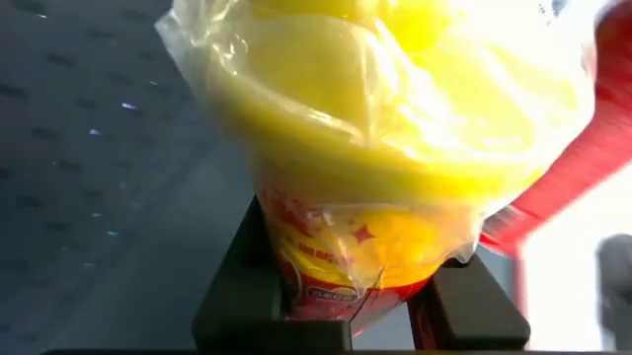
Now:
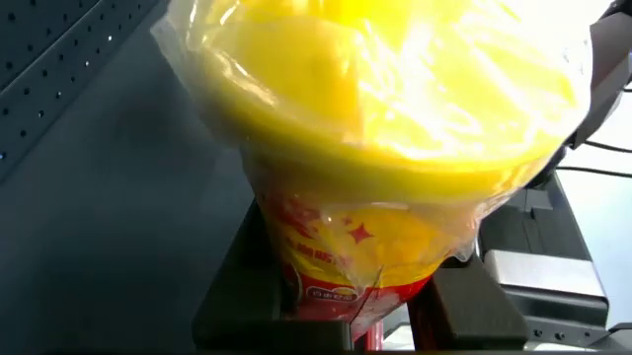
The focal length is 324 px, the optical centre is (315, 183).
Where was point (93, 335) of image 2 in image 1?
out of view
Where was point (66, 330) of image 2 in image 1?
out of view
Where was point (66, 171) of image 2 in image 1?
[204, 203]
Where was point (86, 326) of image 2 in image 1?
out of view
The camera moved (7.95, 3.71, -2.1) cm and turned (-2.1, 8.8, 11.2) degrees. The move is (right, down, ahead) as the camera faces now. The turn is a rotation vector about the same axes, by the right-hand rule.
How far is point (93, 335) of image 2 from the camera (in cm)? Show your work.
In image 1: out of view, so can't triangulate
Depth by eye ≈ 19.4 cm
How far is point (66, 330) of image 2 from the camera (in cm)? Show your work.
In image 1: out of view, so can't triangulate
Depth by eye ≈ 19.4 cm
